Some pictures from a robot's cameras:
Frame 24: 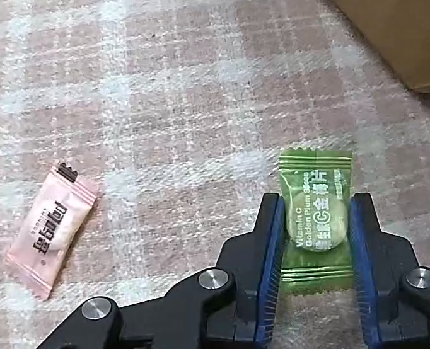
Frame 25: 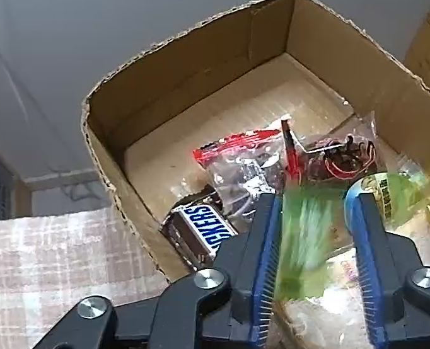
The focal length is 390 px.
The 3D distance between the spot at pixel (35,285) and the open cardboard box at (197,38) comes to 18.7 cm.
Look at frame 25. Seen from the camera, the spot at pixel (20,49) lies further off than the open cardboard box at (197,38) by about 34.6 cm.
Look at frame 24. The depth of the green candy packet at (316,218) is 12.0 cm.
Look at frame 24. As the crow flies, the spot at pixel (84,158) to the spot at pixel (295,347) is 10.1 cm.
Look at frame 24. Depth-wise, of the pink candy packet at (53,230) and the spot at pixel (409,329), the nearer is the spot at pixel (409,329).
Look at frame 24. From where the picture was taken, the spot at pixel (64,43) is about 15.5 cm away.
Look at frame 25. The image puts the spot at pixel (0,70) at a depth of 60.4 cm.
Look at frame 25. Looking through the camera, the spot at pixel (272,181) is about 20.8 cm away.
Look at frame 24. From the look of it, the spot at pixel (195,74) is 15.0 cm from the camera.
